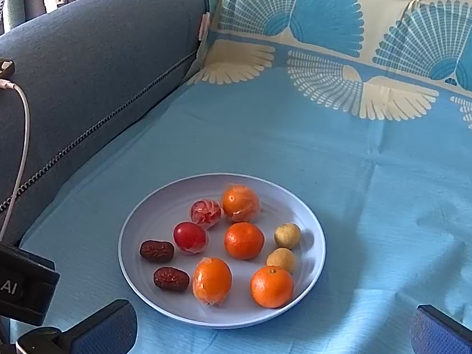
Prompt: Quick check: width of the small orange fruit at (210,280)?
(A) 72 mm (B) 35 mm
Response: (B) 35 mm

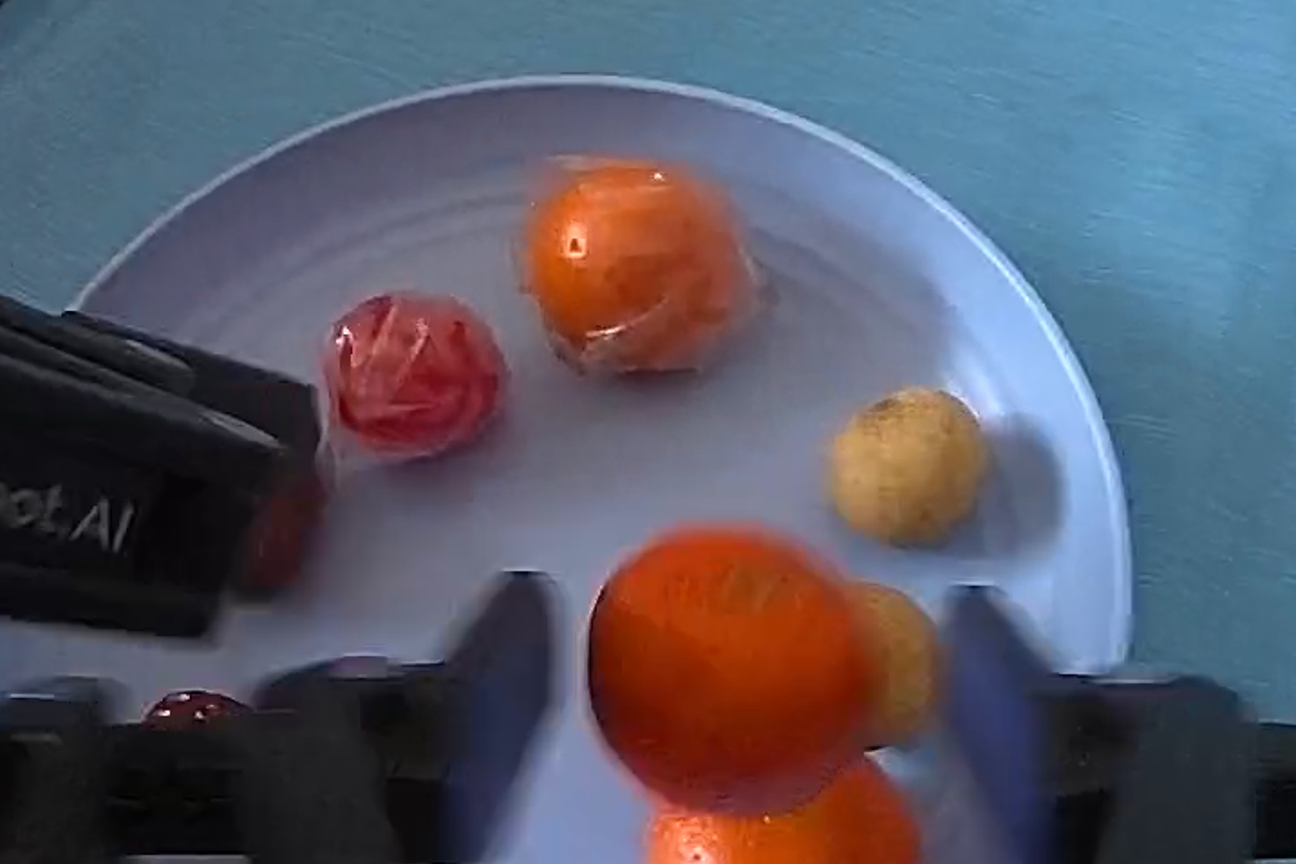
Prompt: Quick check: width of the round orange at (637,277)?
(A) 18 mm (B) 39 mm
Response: (B) 39 mm

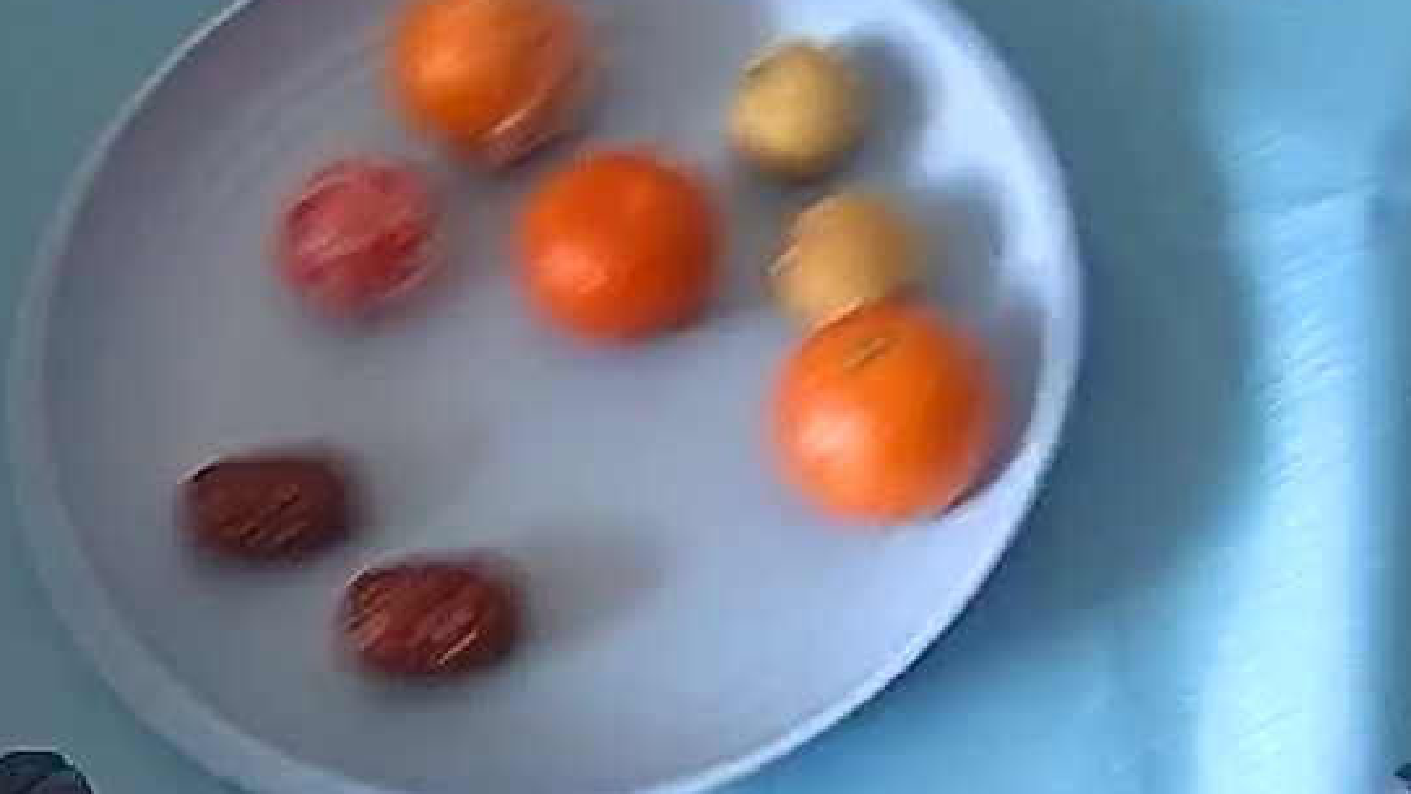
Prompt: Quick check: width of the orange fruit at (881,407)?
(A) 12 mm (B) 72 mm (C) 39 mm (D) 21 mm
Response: (C) 39 mm

